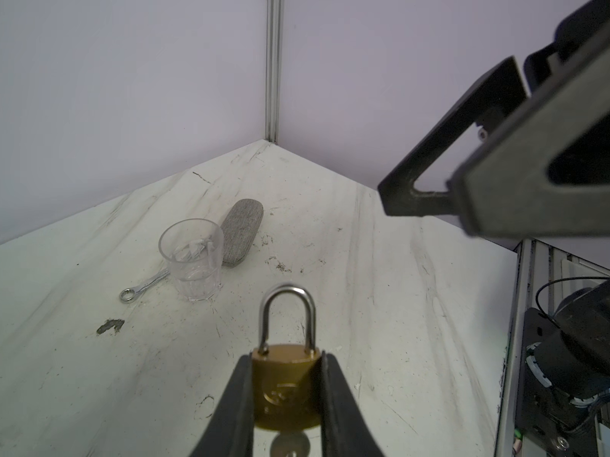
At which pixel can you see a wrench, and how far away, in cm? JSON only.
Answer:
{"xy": [142, 285], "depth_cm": 37.6}

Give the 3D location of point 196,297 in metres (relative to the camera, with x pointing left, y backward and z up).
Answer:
(0.159, -0.365, -0.094)

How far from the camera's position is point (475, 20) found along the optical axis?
48.1 cm

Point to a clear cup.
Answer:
[192, 258]

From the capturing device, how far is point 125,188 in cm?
55.0

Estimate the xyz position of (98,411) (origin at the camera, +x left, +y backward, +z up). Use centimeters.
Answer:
(22.2, -26.5, -18.4)

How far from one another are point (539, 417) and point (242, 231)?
0.447 meters

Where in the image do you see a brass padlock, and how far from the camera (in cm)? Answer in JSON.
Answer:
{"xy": [287, 379], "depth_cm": 8.5}

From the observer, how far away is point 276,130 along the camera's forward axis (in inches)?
33.42

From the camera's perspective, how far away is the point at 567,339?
32.2 centimetres

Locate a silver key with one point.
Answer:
(287,445)

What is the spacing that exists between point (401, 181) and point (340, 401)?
0.283 feet

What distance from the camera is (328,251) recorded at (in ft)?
1.589

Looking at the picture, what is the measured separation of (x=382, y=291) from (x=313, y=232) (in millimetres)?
168

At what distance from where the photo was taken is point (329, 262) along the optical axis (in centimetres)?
46.5

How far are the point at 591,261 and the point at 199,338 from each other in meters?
0.744

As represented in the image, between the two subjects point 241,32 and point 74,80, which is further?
point 241,32

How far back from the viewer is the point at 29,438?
0.241 metres

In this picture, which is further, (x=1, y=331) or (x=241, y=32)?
(x=241, y=32)

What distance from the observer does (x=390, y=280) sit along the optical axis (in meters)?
0.452

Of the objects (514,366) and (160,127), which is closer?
(514,366)
